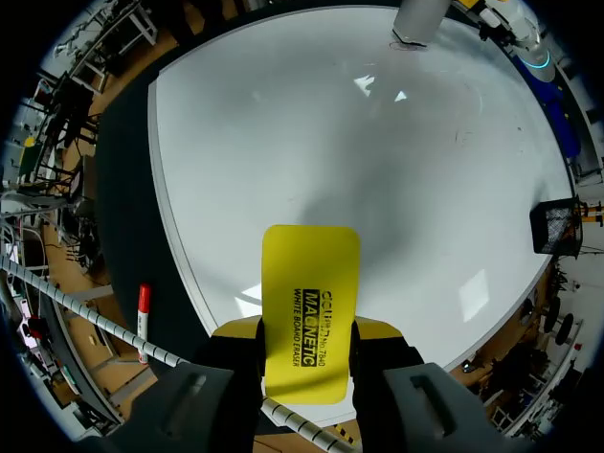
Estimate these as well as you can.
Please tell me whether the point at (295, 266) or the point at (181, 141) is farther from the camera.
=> the point at (181, 141)
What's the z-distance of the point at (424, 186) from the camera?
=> approximately 170 millimeters
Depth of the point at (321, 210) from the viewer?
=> approximately 175 millimeters
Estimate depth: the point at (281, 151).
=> approximately 179 millimeters
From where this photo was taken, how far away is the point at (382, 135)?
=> approximately 174 millimeters
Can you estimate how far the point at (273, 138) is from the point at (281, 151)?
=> approximately 18 millimeters
